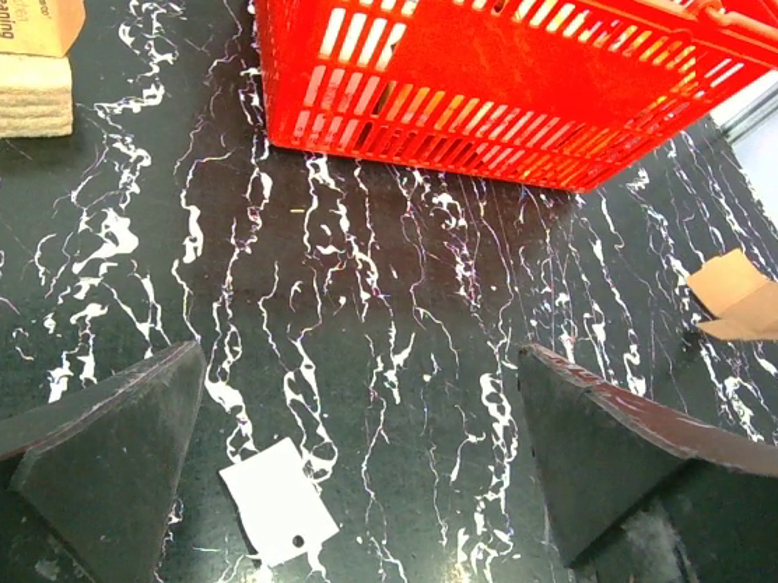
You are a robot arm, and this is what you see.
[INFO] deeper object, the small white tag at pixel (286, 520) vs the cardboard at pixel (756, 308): The cardboard.
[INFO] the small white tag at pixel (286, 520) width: 5cm.
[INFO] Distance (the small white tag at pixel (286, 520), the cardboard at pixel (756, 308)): 54cm.
